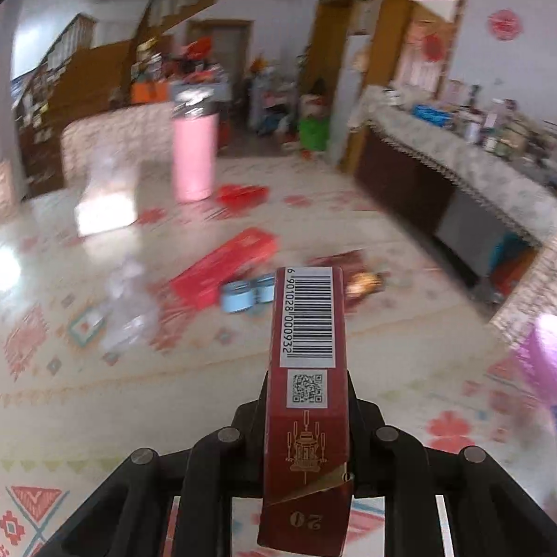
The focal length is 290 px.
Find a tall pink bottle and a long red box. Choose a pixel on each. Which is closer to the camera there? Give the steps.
Tall pink bottle: at (196, 118), depth ≈ 33.3 cm
Long red box: at (305, 460), depth ≈ 6.6 cm
Depths: 6.6 < 33.3
Closer to the camera: long red box
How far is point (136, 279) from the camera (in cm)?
26.8
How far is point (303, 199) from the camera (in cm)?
48.5
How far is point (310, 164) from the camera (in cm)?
63.1
